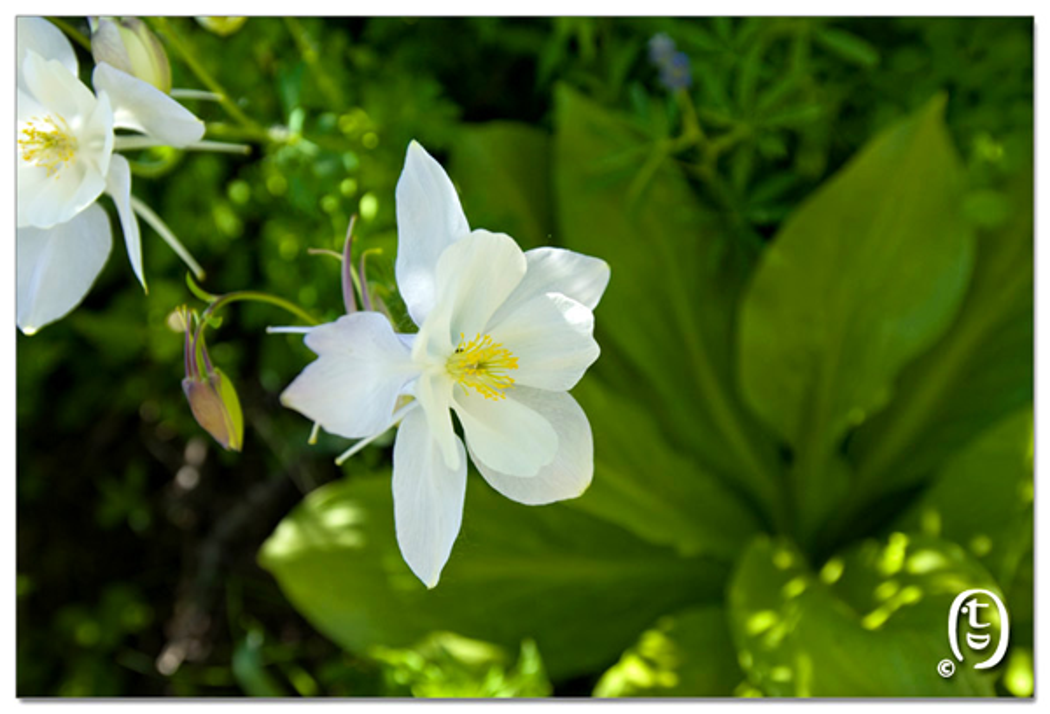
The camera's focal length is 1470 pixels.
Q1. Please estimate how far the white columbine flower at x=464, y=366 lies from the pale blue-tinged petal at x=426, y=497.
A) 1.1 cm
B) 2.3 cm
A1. B) 2.3 cm

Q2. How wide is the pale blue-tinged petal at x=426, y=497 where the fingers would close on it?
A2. 1.2 cm

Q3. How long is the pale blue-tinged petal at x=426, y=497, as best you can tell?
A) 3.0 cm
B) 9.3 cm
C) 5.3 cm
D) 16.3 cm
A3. A) 3.0 cm

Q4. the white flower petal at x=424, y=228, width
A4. 1.2 cm

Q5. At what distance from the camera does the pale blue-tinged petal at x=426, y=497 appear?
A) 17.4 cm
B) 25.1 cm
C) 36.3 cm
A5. B) 25.1 cm

